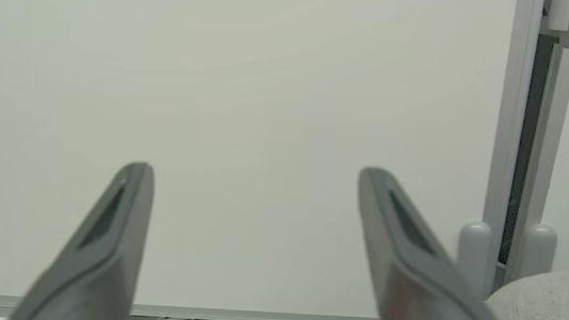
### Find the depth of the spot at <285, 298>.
75.9 cm

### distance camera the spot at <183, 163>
68.4 cm

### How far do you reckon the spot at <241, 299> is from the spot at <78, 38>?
42.3 cm

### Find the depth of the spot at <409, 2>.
58.9 cm

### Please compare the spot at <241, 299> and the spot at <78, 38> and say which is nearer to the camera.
The spot at <78, 38>

